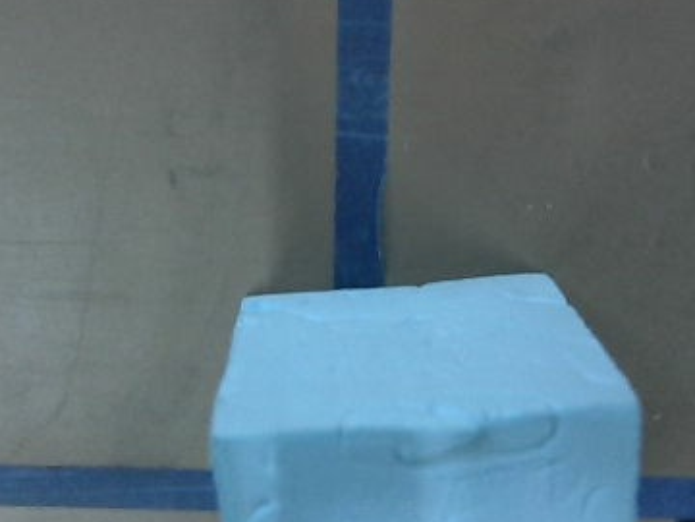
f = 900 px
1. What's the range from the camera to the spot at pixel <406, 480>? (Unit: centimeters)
It's about 12.7 cm away.
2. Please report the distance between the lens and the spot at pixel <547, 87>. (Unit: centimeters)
I'd estimate 16.9 cm.
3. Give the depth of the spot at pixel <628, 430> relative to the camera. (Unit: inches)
I'd estimate 4.9 in.
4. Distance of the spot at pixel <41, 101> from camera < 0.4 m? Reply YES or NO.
YES
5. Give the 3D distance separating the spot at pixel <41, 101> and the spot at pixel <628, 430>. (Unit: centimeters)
I'd say 12.0 cm.
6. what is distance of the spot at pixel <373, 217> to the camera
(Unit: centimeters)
Depth: 17.7 cm.
